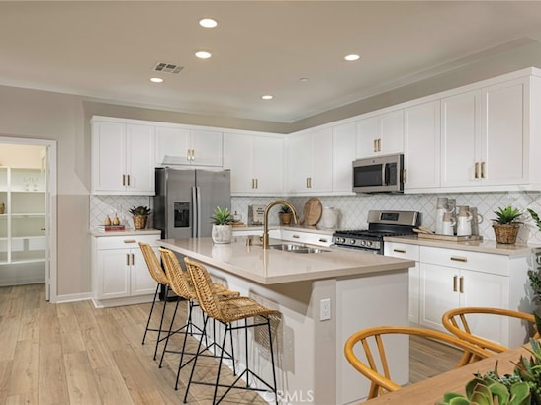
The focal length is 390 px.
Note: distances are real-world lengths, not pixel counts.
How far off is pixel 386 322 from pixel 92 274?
13.0ft

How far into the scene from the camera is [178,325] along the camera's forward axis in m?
3.97

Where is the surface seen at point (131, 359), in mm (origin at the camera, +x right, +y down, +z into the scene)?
(-1141, 1283, 3167)

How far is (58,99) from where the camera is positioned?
4.95 metres

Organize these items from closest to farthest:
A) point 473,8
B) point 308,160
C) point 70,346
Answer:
point 473,8 → point 70,346 → point 308,160

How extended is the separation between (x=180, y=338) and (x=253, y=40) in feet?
9.18

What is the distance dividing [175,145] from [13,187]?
2.86 m

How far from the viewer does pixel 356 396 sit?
235 cm

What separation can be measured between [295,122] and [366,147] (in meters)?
2.25

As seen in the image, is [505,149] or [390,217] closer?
[505,149]

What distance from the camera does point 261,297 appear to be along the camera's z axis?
8.71ft

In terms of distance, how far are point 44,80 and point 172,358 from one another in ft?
11.6

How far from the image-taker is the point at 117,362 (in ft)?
10.2

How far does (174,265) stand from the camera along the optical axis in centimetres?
271

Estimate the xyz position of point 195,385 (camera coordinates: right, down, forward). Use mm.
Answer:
(-527, 1287, 2717)

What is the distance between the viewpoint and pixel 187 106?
18.9 ft

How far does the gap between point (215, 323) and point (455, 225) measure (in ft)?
8.26

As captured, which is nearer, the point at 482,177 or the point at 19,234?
the point at 482,177

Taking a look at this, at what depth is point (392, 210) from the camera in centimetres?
473

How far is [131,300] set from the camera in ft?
16.0

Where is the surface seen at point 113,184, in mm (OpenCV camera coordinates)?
(-2013, -234, 4952)

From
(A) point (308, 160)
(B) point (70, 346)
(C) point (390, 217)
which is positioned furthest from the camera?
(A) point (308, 160)

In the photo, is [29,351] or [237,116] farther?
[237,116]
